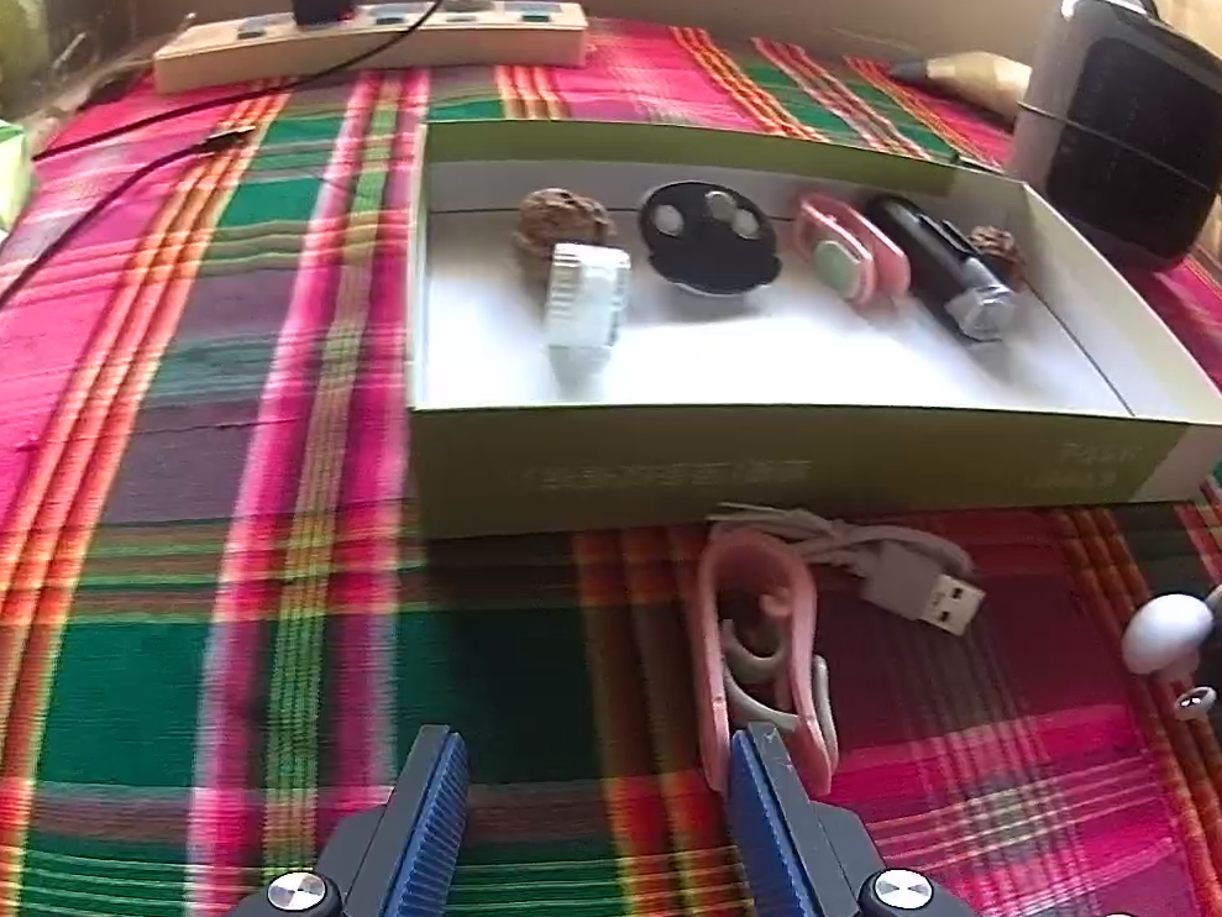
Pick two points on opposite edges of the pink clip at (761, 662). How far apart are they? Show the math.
Actual span ≈ 2.3 cm
Edge pixels: (694, 668), (816, 658)
Span in the image = √((816 - 694)² + (668 - 658)²) = 122 px
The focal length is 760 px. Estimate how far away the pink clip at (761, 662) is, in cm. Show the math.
Depth = focal length · actual span / span in the image = 760 · 2.3 / 122 = 14.3 cm
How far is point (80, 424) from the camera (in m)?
0.17
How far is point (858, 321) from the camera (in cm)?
22.7
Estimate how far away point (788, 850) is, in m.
0.09
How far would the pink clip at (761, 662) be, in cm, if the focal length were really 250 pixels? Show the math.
Depth = focal length · actual span / span in the image = 250 · 2.3 / 122 = 4.7 cm
